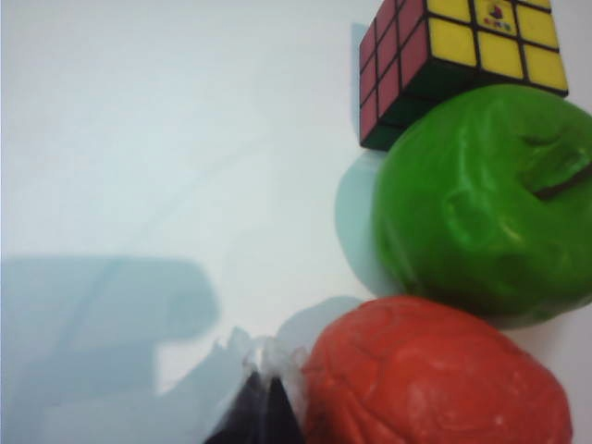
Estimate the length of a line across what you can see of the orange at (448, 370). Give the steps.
Real size ≈ 5.9 cm
Endpoints: (302, 370), (547, 370)
Apparent size = 547 - 302 = 245 px
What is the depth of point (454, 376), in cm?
8.9
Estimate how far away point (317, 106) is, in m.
0.188
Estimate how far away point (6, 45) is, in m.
0.157
